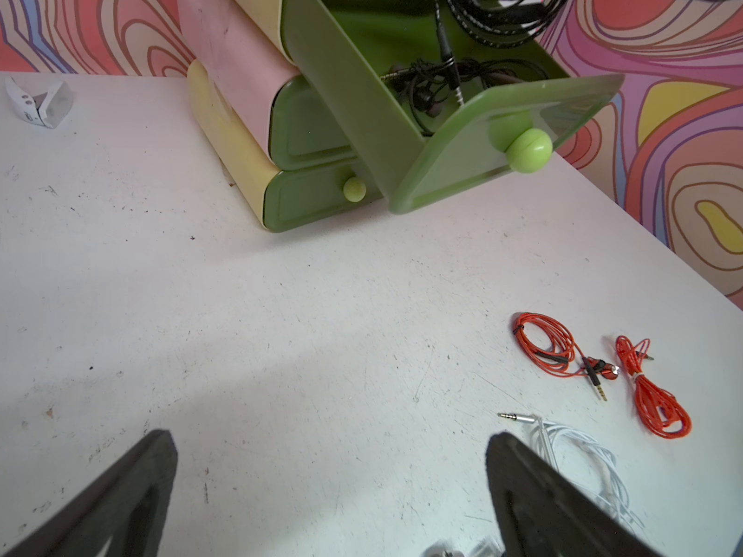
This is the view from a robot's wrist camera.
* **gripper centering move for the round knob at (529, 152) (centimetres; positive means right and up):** [+11.0, +6.5]
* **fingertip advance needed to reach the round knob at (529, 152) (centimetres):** 12.7
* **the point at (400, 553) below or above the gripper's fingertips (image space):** below
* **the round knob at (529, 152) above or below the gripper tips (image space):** above
